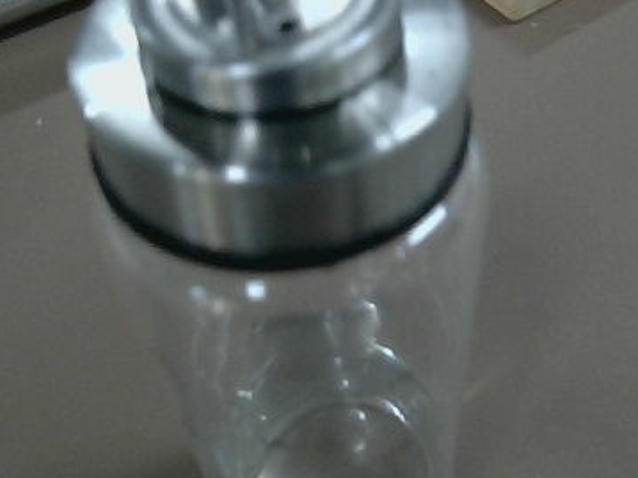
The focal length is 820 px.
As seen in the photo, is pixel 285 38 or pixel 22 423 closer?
pixel 285 38

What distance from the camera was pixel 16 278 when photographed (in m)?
0.29

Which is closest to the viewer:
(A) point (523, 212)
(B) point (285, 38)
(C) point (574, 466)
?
(B) point (285, 38)

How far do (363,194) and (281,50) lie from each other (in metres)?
0.02

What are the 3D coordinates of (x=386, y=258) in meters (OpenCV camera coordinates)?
(0.012, 0.003, 0.145)

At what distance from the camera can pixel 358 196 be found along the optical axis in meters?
0.12

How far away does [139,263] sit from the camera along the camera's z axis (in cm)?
14.2

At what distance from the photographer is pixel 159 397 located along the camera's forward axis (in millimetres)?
260

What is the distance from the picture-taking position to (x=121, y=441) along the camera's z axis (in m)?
0.25

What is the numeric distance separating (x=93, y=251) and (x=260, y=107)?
19.5 cm

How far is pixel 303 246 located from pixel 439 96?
3.3 centimetres

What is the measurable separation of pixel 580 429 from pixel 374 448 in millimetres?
94

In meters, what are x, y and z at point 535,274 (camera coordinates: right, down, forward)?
(0.073, 0.012, 0.273)

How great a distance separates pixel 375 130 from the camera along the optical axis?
122mm

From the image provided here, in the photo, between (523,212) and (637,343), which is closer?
(637,343)

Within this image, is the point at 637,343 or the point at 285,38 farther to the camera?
the point at 637,343

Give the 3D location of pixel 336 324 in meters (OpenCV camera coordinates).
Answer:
(0.003, 0.016, 0.150)

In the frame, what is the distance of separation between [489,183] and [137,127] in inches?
7.74

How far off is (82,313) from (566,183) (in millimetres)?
176

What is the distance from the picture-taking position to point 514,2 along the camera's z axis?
34.5 centimetres

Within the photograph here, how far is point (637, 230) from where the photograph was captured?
0.28m

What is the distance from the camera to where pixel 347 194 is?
0.12 meters

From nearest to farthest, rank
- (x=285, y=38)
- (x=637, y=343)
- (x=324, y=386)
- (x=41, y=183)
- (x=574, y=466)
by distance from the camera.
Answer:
(x=285, y=38), (x=324, y=386), (x=574, y=466), (x=637, y=343), (x=41, y=183)
